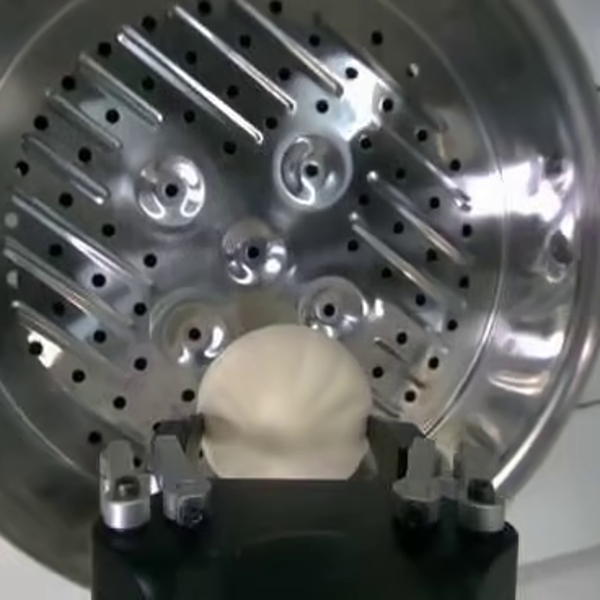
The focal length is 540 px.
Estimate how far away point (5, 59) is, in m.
0.232
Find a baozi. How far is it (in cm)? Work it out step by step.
Position in the image: (282, 403)
Endpoints: (196, 401), (370, 401)
Size in pixels = 370 - 196 = 174 px
True size: about 7.8 cm
Depth = focal length * true size / size in pixels = 540 * 7.8 / 174 = 24.2 cm
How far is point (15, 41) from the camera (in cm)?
22.9
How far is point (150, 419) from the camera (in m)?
0.285
